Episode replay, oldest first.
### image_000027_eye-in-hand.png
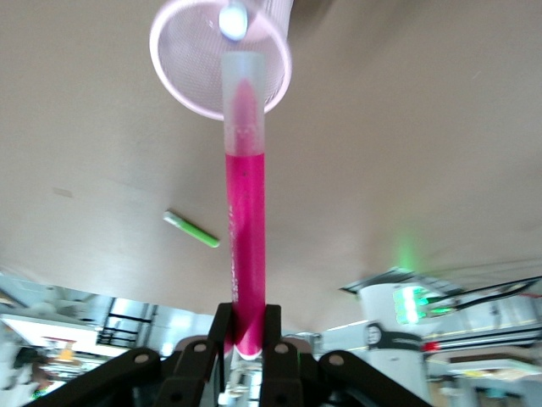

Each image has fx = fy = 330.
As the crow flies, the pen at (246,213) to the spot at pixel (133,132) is 347 mm.
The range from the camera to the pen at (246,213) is 124 mm.
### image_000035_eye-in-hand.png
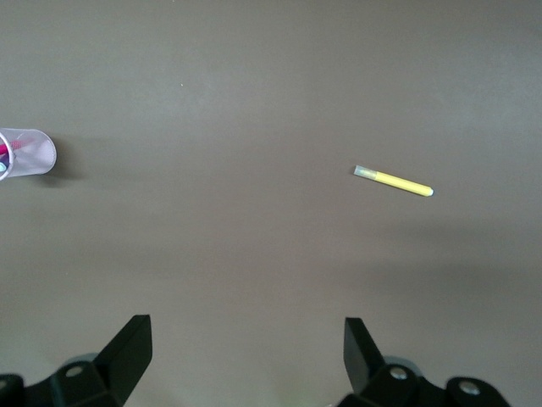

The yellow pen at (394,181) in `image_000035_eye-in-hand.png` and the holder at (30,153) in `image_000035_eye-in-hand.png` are 620 mm apart.
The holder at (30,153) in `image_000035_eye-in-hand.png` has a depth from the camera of 556 mm.
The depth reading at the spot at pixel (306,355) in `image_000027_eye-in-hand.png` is 120 mm.
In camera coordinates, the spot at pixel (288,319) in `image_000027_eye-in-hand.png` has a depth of 1175 mm.
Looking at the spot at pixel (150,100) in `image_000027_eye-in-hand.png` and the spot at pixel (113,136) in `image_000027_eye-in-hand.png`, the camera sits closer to the spot at pixel (150,100) in `image_000027_eye-in-hand.png`.
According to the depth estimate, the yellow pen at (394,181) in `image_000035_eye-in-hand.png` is 543 mm from the camera.
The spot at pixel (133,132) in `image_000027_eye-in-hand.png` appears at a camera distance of 412 mm.
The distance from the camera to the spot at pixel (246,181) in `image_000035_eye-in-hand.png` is 576 mm.
